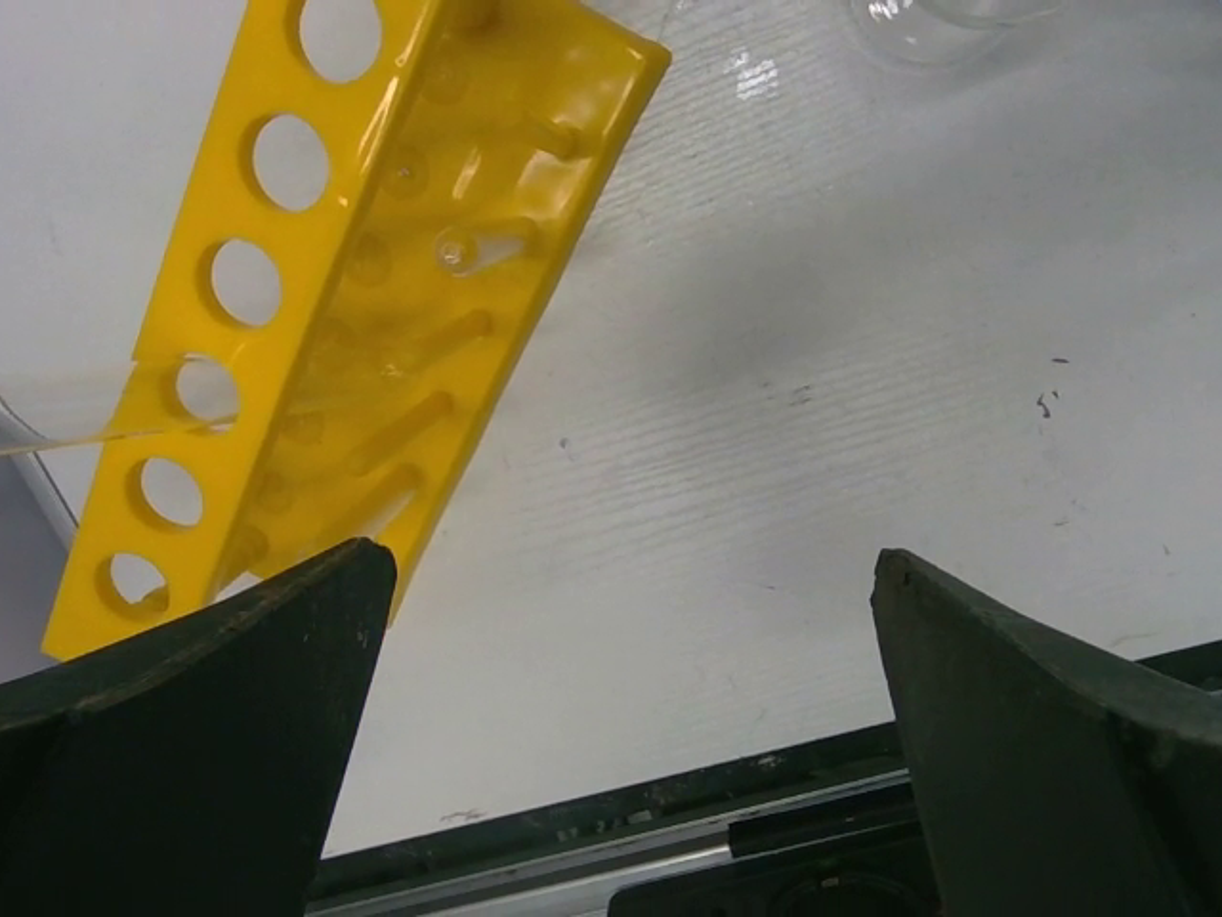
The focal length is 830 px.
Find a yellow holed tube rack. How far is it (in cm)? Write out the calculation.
Position in the image: (472, 134)
Edge pixels: (159, 276), (501, 391)
Size in pixels = √((501 - 159)² + (391 - 276)²) = 361 px
True size ≈ 11.3 cm
Depth = focal length · true size / size in pixels = 830 · 11.3 / 361 = 26.0 cm
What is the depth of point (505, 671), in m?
0.336
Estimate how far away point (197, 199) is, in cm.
19.5
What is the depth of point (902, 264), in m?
0.273
